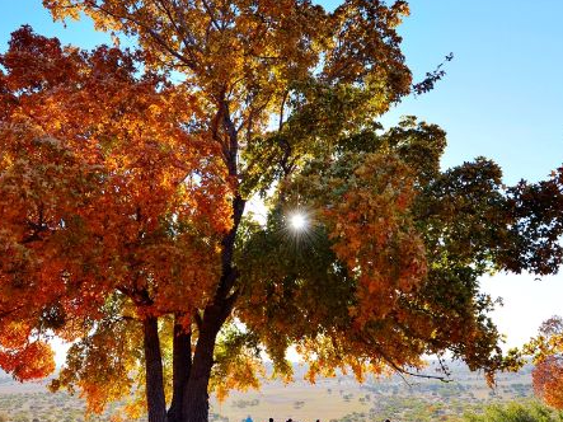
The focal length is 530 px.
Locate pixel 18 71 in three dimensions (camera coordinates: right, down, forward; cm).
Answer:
(-702, -372, 1324)

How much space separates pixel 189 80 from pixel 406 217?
29.3ft

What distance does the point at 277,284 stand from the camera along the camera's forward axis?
1282 cm

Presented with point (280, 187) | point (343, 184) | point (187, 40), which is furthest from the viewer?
point (187, 40)

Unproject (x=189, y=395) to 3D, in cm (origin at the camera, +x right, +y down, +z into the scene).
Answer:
(-269, 529, 1521)

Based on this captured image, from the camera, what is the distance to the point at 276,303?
13054 millimetres

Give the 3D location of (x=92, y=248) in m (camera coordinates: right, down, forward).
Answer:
(-3.83, 0.74, 10.29)

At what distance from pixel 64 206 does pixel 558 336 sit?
1139 cm

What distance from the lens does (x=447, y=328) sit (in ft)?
39.6

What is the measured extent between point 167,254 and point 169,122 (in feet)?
14.3

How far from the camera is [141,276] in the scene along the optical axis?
38.5 feet

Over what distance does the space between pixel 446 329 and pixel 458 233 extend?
2.14m

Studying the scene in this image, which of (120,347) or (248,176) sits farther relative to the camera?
(120,347)

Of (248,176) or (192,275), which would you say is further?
(248,176)

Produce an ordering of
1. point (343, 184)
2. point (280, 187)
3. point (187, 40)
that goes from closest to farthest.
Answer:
point (343, 184), point (280, 187), point (187, 40)

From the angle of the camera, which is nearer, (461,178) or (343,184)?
(343,184)

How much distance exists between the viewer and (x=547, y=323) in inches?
1236

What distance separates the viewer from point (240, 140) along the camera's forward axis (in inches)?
692

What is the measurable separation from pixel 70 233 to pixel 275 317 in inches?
215

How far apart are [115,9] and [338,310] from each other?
10.9m

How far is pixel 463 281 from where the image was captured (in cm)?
1203

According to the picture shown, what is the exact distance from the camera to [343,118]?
13.2 m

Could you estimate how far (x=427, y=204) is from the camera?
11863 mm
